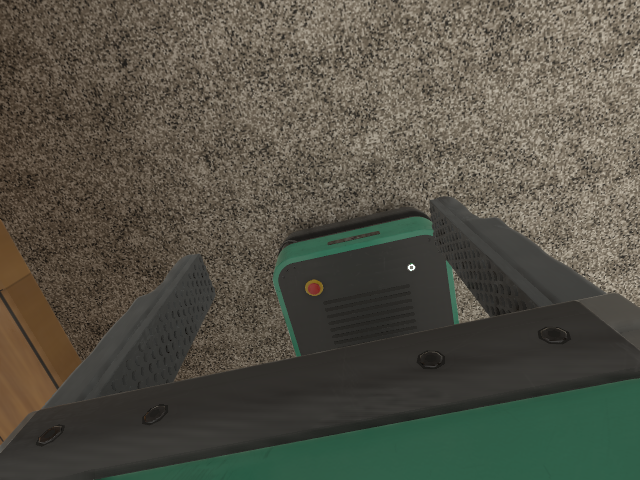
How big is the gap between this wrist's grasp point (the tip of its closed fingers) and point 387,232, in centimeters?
82.3

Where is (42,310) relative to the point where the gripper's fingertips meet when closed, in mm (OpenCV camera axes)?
(-372, 90, 331)

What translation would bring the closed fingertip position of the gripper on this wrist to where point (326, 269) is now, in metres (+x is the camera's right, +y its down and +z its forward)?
(0.018, 0.072, 0.811)

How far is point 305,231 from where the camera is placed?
116.7cm

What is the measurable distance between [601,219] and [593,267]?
16.8 cm

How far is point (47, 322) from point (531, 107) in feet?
4.015

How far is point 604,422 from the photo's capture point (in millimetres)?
48

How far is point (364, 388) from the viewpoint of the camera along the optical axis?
0.064 metres

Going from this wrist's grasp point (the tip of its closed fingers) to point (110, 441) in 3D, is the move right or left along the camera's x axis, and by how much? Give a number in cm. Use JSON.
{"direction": "left", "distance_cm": 3.5}

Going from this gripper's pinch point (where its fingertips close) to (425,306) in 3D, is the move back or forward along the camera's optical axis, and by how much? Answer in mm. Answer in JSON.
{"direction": "forward", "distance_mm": 849}

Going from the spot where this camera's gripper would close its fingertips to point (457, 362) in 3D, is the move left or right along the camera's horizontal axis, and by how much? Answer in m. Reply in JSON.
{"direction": "right", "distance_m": 0.024}

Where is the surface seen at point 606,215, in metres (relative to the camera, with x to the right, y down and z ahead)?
(0.897, -0.077, 1.203)

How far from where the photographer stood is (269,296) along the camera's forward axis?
131.6 cm

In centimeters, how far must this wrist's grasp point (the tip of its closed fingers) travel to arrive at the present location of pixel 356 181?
100.6

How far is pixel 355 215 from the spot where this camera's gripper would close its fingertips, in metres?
1.032

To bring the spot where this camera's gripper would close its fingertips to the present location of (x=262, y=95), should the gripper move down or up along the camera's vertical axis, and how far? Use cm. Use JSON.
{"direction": "up", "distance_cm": 41.1}

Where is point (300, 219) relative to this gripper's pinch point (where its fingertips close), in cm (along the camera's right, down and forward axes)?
(-6.1, -6.9, 102.8)

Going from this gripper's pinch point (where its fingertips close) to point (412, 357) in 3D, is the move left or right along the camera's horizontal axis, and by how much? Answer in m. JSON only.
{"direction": "right", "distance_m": 0.017}

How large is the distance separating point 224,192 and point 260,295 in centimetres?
37.2

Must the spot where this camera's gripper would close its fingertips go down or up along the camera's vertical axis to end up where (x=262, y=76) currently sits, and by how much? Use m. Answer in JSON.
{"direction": "up", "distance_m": 0.457}
